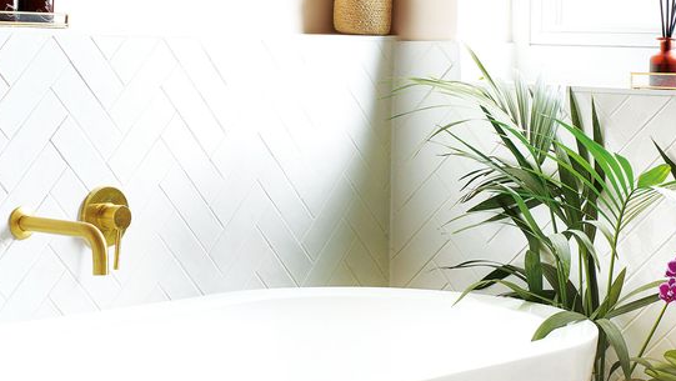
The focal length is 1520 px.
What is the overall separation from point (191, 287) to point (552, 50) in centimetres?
108

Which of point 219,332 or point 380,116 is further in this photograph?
point 380,116

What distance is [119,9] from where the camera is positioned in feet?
11.1

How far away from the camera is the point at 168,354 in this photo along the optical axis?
3142 mm

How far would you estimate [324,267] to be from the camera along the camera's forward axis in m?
3.77

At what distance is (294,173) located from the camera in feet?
12.0

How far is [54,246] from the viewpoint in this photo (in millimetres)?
3119

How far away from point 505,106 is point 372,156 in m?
0.43

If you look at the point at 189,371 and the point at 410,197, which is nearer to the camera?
the point at 189,371

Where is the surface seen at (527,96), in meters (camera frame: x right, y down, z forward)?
(0.45, -0.22, 3.69)

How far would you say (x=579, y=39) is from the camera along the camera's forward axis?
3771 millimetres

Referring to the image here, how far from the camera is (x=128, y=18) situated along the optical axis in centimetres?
339

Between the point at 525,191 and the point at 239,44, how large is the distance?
73cm

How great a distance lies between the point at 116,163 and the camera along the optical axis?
3.23 metres

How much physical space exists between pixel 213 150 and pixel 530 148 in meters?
0.71

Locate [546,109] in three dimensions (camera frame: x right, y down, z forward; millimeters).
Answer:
(476, -185, 3587)

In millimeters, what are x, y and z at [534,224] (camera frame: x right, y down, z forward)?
(422, 75, 3358)

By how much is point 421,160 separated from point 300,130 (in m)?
0.37

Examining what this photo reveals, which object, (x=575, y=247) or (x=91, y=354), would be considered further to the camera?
(x=575, y=247)

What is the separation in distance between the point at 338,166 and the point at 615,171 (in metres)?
0.74

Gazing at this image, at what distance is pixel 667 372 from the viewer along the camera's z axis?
318 centimetres
